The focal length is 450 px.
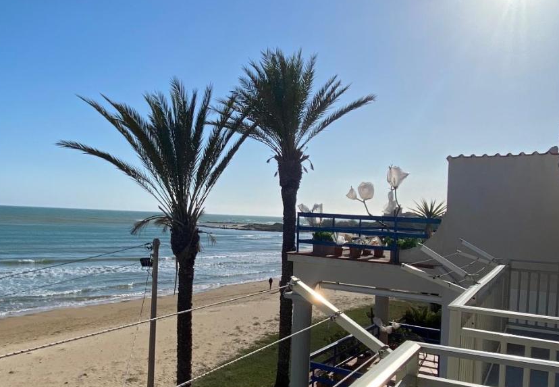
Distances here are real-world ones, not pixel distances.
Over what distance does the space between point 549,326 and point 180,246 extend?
20.1 ft

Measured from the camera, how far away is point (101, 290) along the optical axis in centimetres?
2321

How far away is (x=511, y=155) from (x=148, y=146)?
22.1 feet

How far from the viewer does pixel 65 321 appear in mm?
16932

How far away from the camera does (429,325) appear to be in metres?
11.9

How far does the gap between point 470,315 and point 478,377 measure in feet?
1.55

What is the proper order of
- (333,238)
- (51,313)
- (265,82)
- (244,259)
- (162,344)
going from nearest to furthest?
(333,238)
(265,82)
(162,344)
(51,313)
(244,259)

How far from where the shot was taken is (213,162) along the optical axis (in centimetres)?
859

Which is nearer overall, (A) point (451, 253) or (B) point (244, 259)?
(A) point (451, 253)

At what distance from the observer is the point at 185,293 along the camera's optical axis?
800cm

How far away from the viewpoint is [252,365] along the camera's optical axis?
12.2m

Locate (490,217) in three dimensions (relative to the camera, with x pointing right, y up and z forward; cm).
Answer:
(402, -47, 886)

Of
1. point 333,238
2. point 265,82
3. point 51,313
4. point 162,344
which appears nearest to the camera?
point 333,238

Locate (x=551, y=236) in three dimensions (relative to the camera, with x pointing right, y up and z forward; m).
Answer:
(4.83, -0.77, 8.33)

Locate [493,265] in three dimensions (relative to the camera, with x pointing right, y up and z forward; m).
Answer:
(2.69, -0.92, 5.82)

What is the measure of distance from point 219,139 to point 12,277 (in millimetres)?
22534

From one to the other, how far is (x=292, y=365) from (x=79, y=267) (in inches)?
1090

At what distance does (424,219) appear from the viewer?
6987 millimetres

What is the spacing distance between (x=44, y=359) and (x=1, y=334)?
3541 mm

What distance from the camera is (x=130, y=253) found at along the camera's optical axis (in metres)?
40.6

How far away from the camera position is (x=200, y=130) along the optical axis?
8.31 metres

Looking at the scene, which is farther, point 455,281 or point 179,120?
point 179,120
